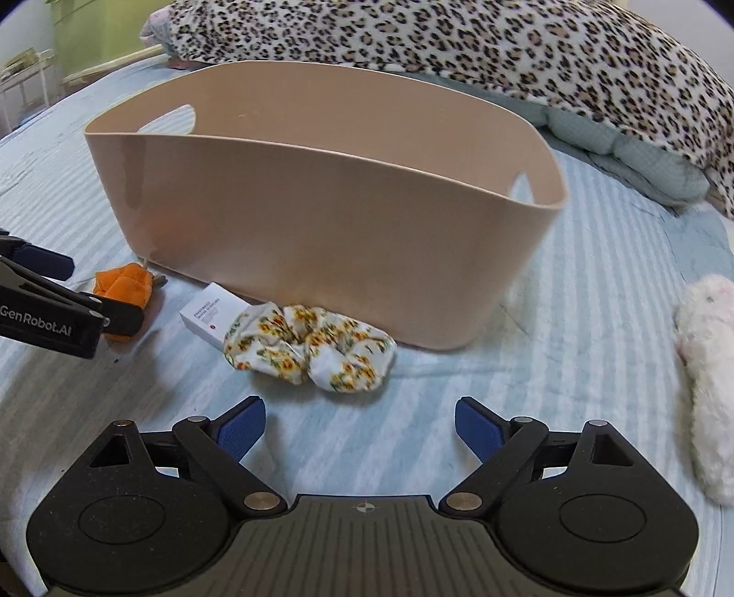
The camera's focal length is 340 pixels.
larger camera distance the point at x=474, y=82 or the point at x=203, y=456: The point at x=474, y=82
the point at x=258, y=192 depth: 0.14 m
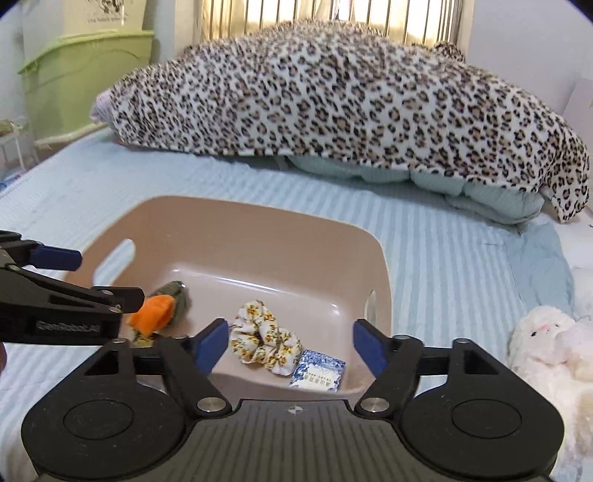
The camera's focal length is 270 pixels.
larger camera distance the point at x=377, y=46 or the point at x=112, y=271: The point at x=377, y=46
the point at x=405, y=332 depth: 0.32 m
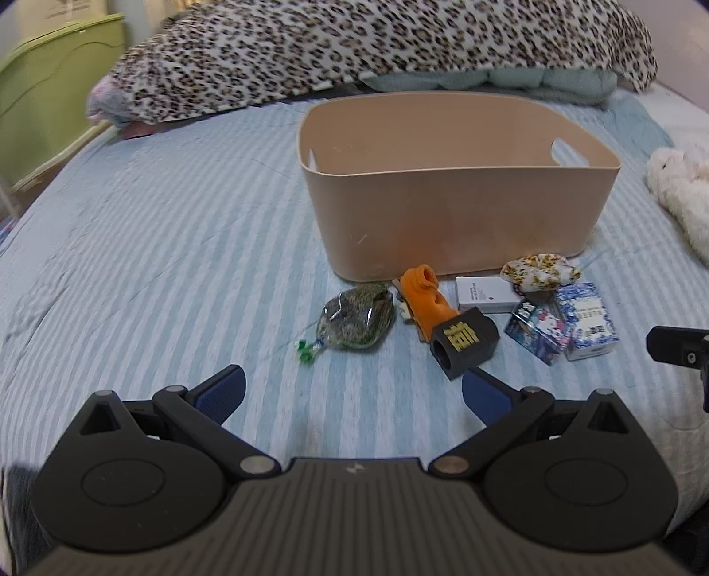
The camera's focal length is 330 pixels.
larger camera distance the point at x=193, y=122 or the point at x=191, y=218: The point at x=193, y=122
the point at x=502, y=521 depth: 0.04 m
